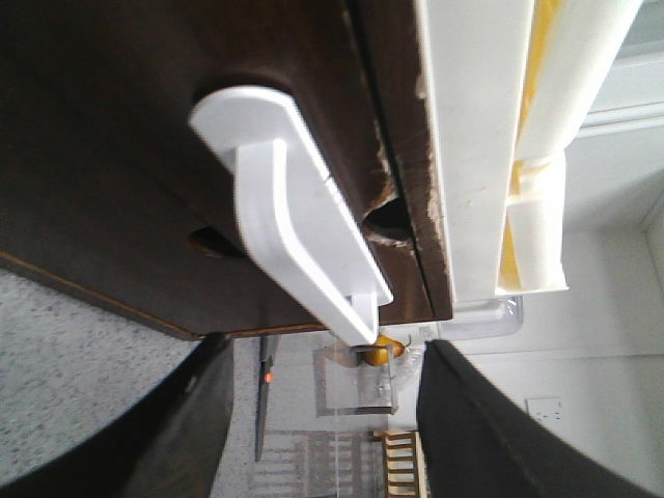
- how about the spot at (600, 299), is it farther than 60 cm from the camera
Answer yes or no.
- yes
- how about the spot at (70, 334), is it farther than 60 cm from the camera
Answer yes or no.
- no
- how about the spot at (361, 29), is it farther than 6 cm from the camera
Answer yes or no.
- yes
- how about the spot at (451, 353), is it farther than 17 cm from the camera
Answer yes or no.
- no
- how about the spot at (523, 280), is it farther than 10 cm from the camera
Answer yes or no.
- yes
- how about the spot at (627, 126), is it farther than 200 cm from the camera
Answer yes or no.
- no
